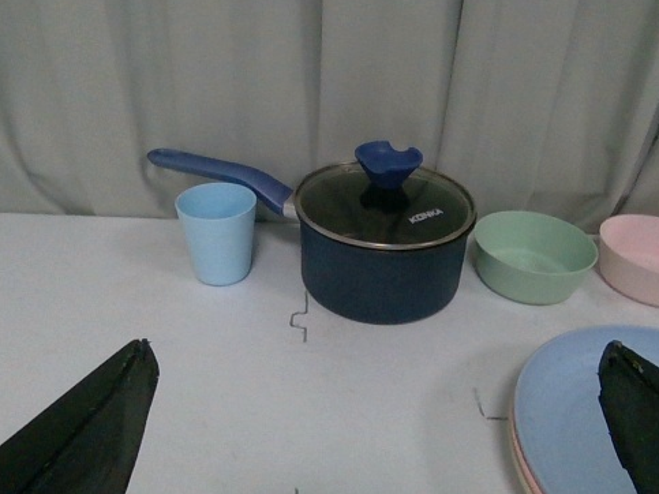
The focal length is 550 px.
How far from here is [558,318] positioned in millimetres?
525

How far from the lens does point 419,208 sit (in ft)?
1.628

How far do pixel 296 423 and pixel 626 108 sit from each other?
446mm

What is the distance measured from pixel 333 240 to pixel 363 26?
7.93 inches

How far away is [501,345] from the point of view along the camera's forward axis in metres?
0.490

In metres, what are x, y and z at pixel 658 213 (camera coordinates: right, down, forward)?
(0.376, -0.038, 0.626)

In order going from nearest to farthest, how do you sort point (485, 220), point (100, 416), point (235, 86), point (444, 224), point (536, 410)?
point (100, 416), point (536, 410), point (444, 224), point (235, 86), point (485, 220)

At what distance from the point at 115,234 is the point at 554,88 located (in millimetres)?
498

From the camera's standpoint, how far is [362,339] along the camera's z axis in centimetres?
49.2

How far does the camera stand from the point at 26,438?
7.3 cm

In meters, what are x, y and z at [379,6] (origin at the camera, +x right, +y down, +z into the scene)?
(0.046, -0.217, 0.484)

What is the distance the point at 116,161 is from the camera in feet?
1.942

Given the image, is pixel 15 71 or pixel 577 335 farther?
pixel 15 71

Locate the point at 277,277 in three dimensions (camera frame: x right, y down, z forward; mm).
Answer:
(-54, 32, 567)

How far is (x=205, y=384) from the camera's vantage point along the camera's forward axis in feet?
1.437

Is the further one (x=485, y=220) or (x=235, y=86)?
(x=485, y=220)

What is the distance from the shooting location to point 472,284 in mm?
566

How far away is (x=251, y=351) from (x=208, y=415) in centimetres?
7.7

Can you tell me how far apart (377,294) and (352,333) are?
1.77 inches

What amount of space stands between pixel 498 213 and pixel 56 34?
0.483 metres

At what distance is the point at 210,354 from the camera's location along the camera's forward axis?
0.469 m

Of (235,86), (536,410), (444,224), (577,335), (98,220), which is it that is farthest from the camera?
(98,220)

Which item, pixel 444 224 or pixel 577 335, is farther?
pixel 444 224
